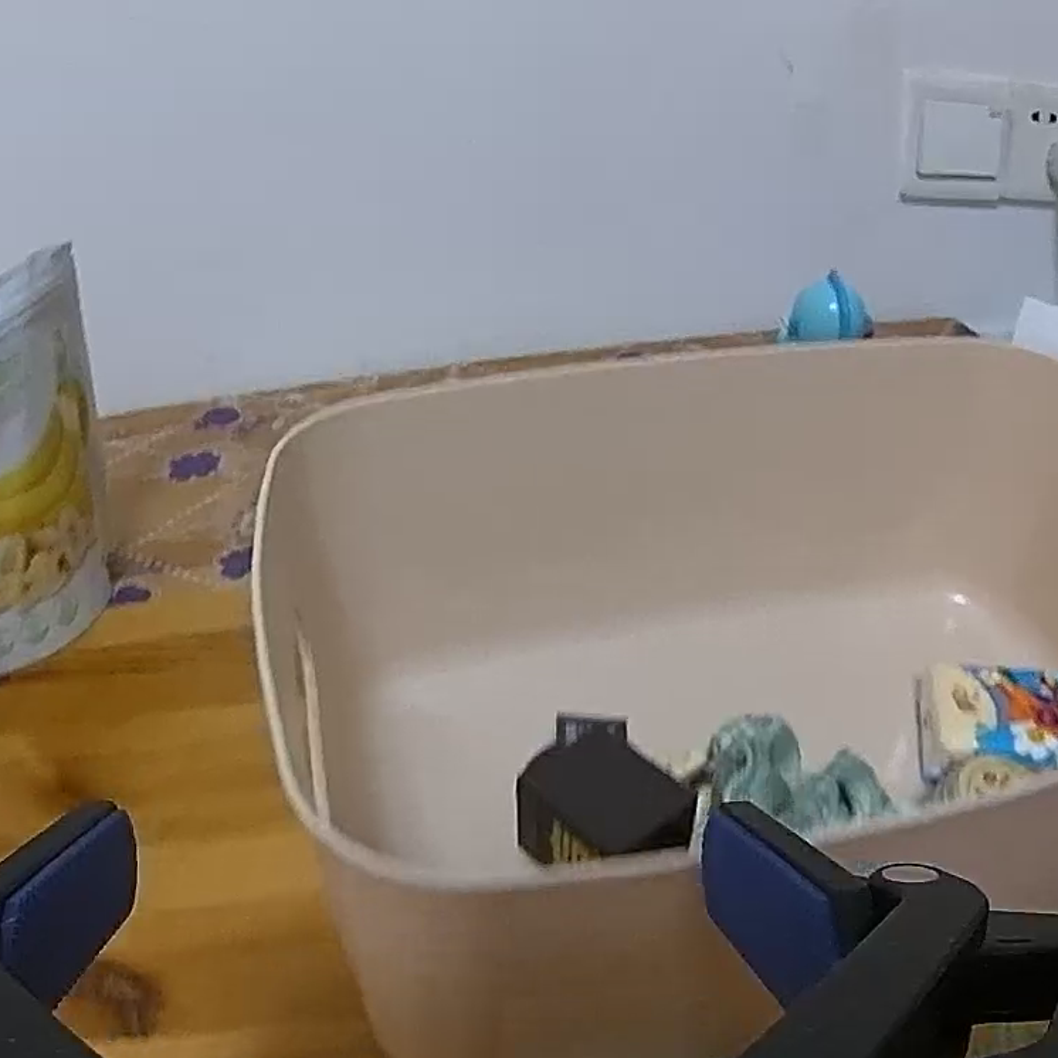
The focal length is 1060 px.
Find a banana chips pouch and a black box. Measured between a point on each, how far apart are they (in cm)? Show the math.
Banana chips pouch: pixel (0, 472), depth: about 39.7 cm
Black box: pixel (587, 813), depth: about 27.3 cm
Offset across the image: about 23.5 cm
Depth offset = 39.7 - 27.3 = 12.4 cm
Straight-line distance = sqrt(offset across the image^2 + depth offset^2) = sqrt(23.5^2 + 12.4^2) = 26.6 cm
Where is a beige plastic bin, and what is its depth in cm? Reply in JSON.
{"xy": [706, 429], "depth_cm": 36.7}
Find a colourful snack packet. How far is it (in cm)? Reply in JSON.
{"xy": [1007, 712], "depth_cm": 32.8}
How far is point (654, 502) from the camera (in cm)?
37.9
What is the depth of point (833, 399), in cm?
36.6
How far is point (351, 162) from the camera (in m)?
0.568
